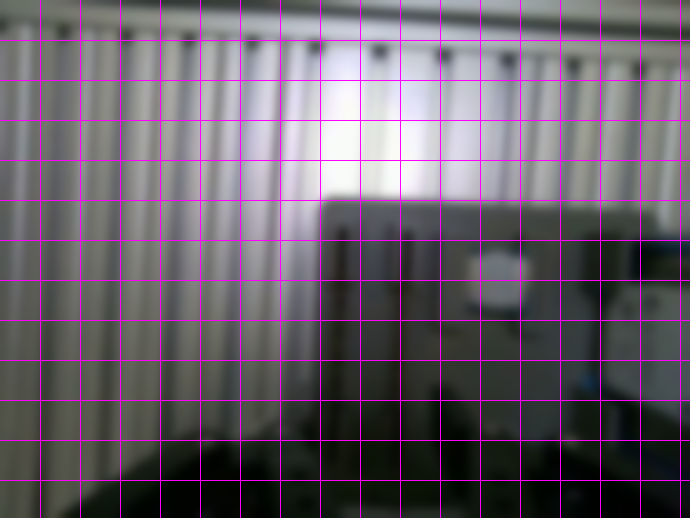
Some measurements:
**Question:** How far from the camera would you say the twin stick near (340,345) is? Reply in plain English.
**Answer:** The depth is 25.6 centimeters.

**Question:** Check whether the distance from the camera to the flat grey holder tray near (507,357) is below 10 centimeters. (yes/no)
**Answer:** No

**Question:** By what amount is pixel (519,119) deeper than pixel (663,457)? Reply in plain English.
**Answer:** by 5.9 centimeters

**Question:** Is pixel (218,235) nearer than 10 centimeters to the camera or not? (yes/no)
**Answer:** No

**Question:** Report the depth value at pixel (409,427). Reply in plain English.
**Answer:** It's about 24.6 centimeters away.

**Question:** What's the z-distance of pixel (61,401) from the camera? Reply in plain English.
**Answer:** Pixel (61,401) sits about 27.0 centimeters away.

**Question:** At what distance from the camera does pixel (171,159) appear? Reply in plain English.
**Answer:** The depth is 26.3 centimeters.

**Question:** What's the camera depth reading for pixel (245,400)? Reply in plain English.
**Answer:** About 26.7 centimeters.

